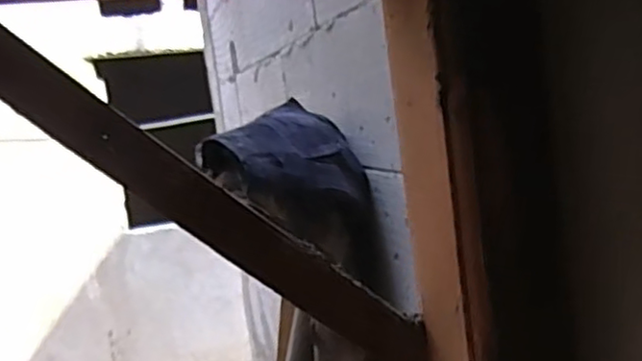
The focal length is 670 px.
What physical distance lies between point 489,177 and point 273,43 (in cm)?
98.7

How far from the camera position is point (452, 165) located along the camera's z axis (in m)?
0.339

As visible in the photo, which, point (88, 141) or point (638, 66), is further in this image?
point (88, 141)

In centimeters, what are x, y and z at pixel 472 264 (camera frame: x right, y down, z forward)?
(7.9, 4.4, 34.2)

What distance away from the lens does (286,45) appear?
1180 mm

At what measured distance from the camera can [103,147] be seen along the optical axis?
35.4 cm

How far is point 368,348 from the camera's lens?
41.2 cm

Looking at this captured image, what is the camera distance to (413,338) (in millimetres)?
407

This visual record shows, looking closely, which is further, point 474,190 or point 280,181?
point 280,181

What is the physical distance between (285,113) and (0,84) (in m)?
0.572

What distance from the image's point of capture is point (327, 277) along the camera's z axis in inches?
15.55

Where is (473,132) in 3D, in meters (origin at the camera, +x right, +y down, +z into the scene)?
(0.077, -0.025, 0.332)

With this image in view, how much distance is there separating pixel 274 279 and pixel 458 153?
0.131m

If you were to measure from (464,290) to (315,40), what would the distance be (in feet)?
2.393

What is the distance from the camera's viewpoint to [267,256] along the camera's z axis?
1.258ft

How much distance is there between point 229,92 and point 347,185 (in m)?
1.198

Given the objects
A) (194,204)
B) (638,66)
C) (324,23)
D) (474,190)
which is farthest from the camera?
(324,23)

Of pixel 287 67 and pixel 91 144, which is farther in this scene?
pixel 287 67

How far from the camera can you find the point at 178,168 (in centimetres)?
36.8

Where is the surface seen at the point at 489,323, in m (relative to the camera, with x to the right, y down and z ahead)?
(0.088, 0.075, 0.343)

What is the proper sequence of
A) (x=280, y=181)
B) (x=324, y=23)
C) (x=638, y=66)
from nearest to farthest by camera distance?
(x=638, y=66) → (x=280, y=181) → (x=324, y=23)

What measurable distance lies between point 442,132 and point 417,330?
135 millimetres

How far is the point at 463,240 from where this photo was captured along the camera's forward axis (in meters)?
0.342
